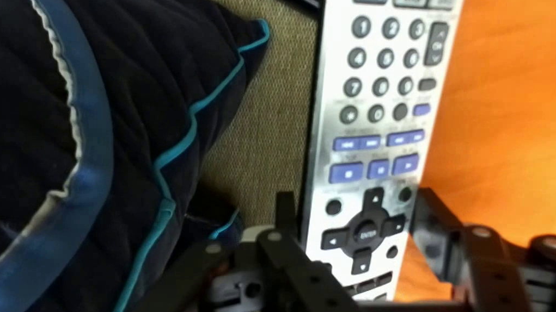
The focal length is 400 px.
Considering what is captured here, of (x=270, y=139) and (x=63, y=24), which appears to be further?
(x=270, y=139)

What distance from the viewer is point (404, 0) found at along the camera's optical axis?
131 millimetres

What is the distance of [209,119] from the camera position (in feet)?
0.870

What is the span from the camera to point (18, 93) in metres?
0.157

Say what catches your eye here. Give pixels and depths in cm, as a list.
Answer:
- pale remote (376, 142): 14.9 cm

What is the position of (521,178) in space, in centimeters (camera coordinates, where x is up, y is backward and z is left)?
(-1.0, -18.6, -11.4)

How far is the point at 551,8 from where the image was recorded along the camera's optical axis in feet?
0.604

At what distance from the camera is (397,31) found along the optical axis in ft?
0.443

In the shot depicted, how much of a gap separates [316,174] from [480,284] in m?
0.065

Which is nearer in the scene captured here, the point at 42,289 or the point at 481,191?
the point at 42,289

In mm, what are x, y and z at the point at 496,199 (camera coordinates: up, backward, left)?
(-21, -192, -106)

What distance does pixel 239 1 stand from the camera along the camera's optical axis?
1.160ft

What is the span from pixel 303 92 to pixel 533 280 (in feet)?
0.923

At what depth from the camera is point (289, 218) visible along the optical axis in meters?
0.138

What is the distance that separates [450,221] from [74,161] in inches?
5.56

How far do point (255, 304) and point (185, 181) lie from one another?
0.127 m

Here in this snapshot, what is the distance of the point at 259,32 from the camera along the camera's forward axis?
347 millimetres

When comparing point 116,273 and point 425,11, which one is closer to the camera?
point 425,11
